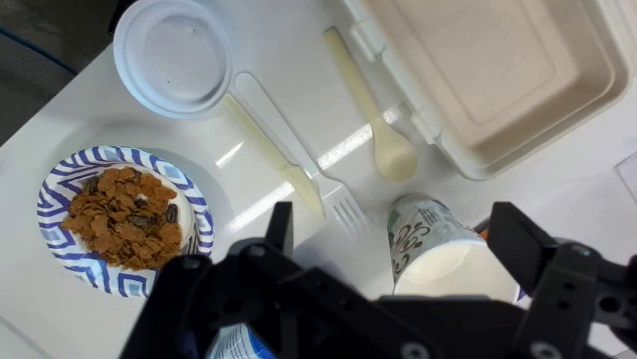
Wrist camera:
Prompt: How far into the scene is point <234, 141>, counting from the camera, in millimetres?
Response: 332 millimetres

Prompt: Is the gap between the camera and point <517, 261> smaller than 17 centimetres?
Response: Yep

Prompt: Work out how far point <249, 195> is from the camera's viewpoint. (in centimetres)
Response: 35.2 centimetres

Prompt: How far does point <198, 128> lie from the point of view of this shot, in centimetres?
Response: 32.8 centimetres

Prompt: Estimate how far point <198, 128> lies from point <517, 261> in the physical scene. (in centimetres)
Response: 27.6 centimetres

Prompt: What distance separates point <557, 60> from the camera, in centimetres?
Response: 31.0 centimetres

